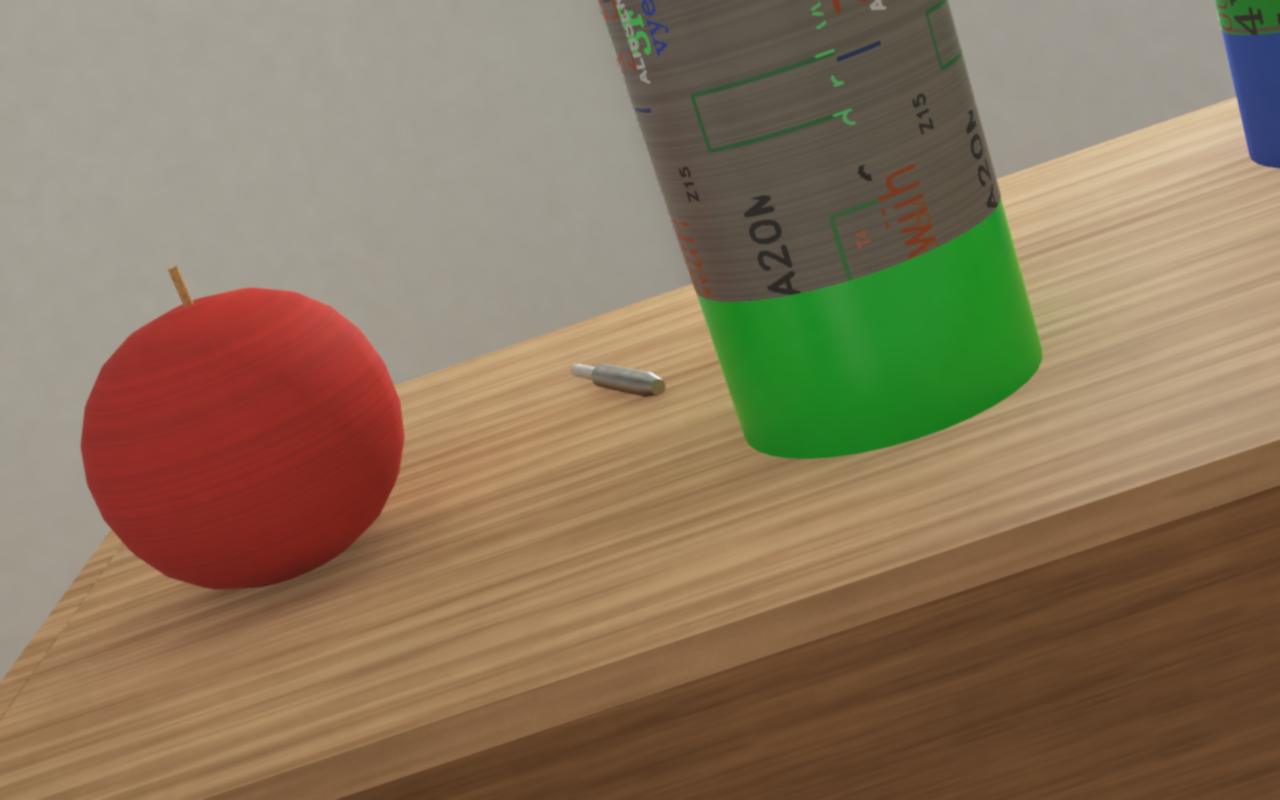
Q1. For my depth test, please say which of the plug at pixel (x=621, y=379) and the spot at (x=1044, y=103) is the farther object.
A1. The spot at (x=1044, y=103) is more distant.

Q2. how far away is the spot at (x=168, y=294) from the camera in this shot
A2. About 160.9 inches.

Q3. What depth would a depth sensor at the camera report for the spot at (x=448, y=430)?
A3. Somewhere near 19.5 inches.

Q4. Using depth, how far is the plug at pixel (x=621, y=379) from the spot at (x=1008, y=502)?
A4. Roughly 6.7 inches in a straight line.

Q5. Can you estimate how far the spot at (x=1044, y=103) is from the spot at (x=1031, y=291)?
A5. 152.7 inches or so.

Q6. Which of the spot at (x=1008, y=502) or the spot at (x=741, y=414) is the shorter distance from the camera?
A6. Should be the spot at (x=1008, y=502).

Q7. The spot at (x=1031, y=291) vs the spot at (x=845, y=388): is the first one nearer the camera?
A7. no

